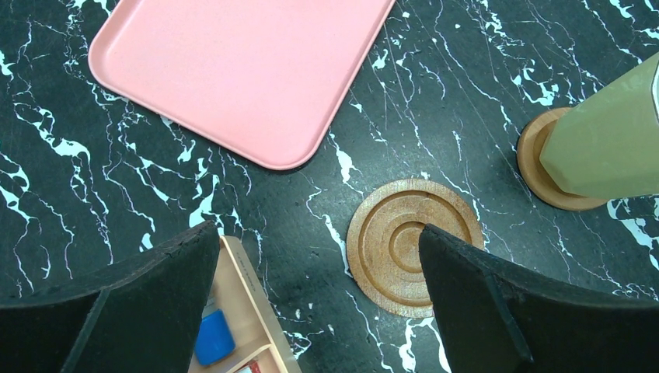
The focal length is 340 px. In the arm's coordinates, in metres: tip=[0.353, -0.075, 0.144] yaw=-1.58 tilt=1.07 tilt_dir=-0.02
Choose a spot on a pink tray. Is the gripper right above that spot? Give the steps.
Pink tray: pixel (241, 66)
Going straight down, the gripper lands at: (318, 241)
Error right in the image ≈ -0.068 m
Error up in the image ≈ 0.154 m
Image right, in the arm's axes = (cos(yaw), sin(yaw)) = (cos(-1.58), sin(-1.58)) = (-0.009, -1.000)
Image up, in the arm's axes = (-sin(yaw), cos(yaw)) = (1.000, -0.009)
Move = error right * image right + error up * image up = -0.068 * (-0.009, -1.000) + 0.154 * (1.000, -0.009) = (0.155, 0.067) m
Target = tip + move = (0.353, -0.075) + (0.155, 0.067) = (0.508, -0.008) m
Distance to move = sqrt(0.155^2 + 0.067^2) = 0.169 m
Lined up (within 0.02 m)? 0.169 >= 0.02, so no
